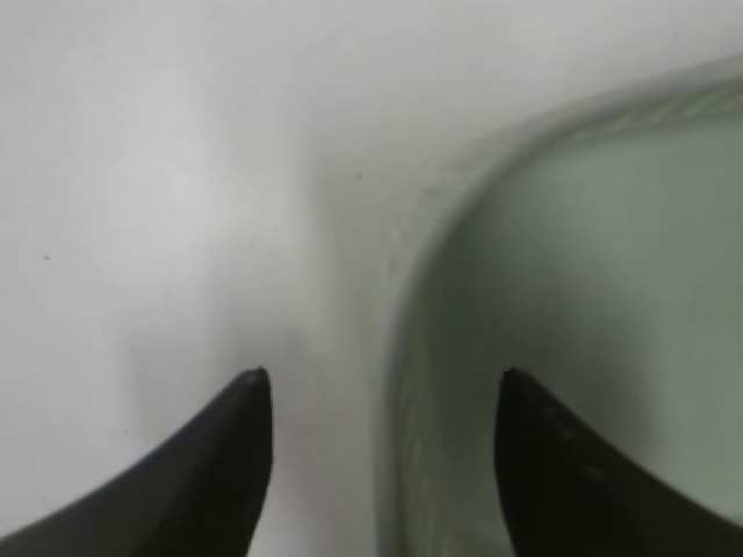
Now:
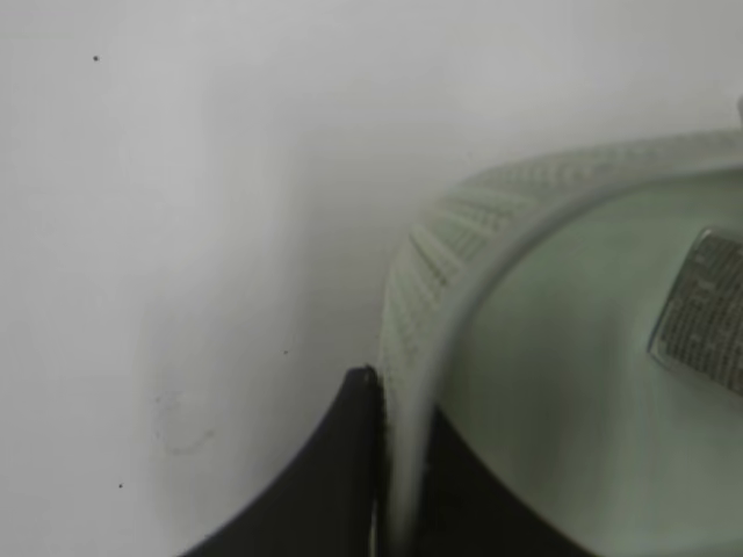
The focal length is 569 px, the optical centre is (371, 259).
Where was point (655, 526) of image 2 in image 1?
out of view
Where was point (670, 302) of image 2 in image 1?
out of view
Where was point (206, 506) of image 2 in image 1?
out of view
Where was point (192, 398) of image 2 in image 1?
out of view
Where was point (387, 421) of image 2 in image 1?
on the gripper
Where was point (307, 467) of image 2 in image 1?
on the gripper
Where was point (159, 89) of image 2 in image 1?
out of view
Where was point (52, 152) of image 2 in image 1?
out of view
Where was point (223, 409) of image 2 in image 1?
out of view
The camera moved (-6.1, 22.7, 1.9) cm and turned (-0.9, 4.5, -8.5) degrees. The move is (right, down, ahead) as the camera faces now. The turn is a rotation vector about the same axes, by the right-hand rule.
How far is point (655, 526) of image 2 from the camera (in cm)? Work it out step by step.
Same point in image 1: out of view, so can't triangulate
Depth by eye ≈ 18.2 cm
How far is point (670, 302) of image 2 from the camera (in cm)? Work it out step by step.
Same point in image 1: out of view, so can't triangulate
Depth by eye ≈ 17.2 cm
